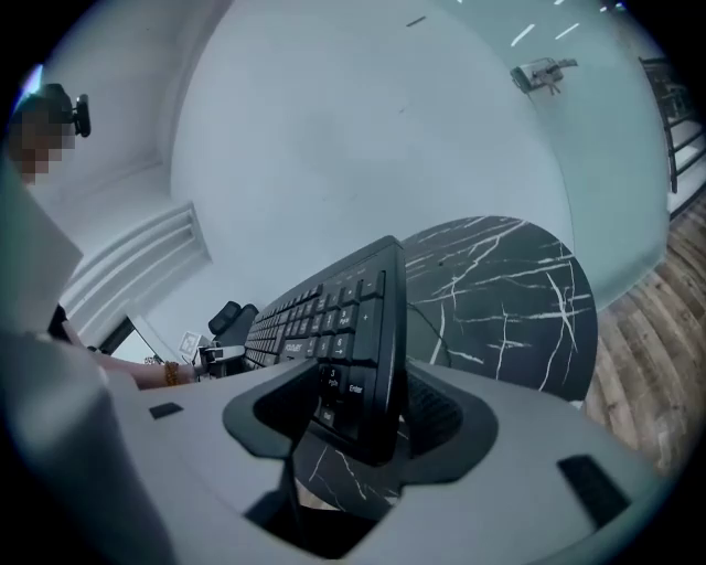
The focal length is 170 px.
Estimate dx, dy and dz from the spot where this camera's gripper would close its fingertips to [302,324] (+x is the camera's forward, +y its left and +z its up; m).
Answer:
(0.031, 0.039, 0.014)

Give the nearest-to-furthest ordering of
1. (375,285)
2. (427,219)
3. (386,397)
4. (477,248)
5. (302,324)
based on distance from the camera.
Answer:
(386,397) < (375,285) < (302,324) < (477,248) < (427,219)

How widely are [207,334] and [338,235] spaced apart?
1.528m

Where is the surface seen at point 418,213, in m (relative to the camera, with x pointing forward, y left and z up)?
(0.609, -0.246, 0.261)

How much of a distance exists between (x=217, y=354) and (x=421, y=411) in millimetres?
414

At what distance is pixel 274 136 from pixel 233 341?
1504 millimetres

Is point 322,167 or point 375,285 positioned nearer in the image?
point 375,285

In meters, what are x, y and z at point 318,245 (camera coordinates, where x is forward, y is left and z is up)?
(0.871, 0.202, 0.183)

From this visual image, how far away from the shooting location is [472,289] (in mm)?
255

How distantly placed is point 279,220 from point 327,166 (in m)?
0.417

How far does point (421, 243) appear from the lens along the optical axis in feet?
1.778

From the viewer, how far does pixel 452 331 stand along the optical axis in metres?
0.223

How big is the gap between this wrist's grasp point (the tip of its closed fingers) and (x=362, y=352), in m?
0.019

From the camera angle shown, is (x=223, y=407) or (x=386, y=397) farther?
(x=386, y=397)

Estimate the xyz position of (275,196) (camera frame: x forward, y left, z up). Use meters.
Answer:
(0.785, 0.430, 0.441)

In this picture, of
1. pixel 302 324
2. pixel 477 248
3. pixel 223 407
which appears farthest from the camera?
pixel 477 248

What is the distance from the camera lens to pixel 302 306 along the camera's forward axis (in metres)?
0.146

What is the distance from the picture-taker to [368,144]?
1.719 feet

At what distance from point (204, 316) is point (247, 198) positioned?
1.200 m

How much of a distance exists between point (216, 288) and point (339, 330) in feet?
6.195

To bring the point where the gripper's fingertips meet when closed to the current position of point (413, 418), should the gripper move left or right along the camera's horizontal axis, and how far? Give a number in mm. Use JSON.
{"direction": "right", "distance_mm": 40}

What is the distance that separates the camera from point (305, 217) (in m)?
0.803

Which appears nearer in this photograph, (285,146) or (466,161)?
(466,161)

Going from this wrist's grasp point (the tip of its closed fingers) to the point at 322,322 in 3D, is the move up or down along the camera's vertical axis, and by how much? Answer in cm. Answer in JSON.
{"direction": "up", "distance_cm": 2.1}

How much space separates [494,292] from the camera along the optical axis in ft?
0.710

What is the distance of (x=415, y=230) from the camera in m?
0.652

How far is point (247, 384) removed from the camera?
62mm
